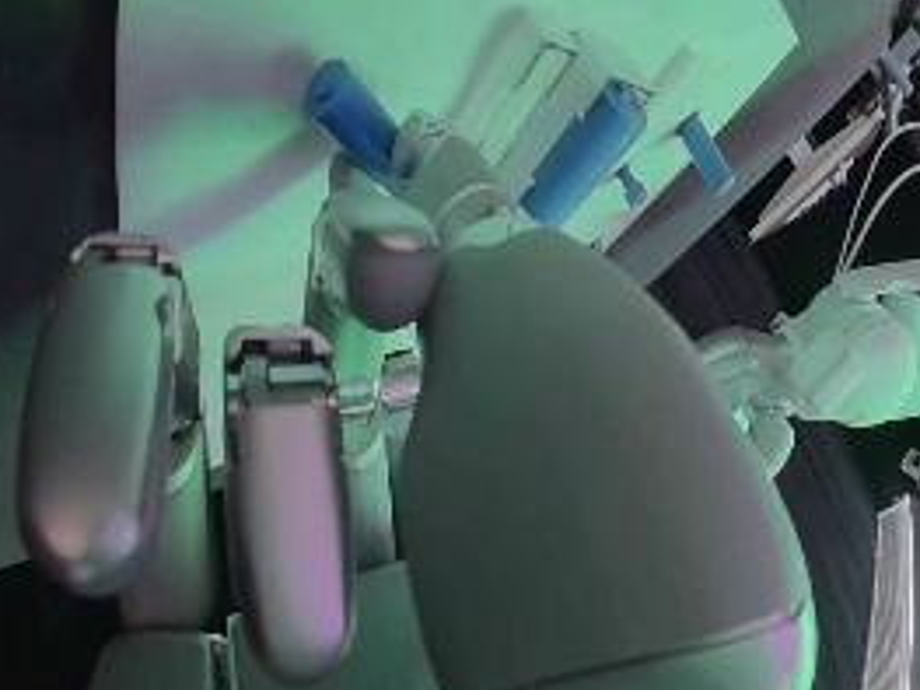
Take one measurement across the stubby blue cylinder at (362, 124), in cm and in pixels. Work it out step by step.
Actual size: about 2.7 cm
Edge pixels: (313, 75), (389, 152)
Size in pixels = sqrt((389 - 313)^2 + (152 - 75)^2) = 108 px
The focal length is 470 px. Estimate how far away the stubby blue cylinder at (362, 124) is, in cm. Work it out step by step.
Depth = focal length * actual size / size in pixels = 470 * 2.7 / 108 = 11.8 cm
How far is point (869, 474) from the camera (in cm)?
214.2
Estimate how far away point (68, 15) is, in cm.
7.0
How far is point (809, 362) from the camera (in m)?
0.338
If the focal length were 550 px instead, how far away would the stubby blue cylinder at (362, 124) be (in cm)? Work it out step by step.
Depth = focal length * actual size / size in pixels = 550 * 2.7 / 108 = 13.8 cm
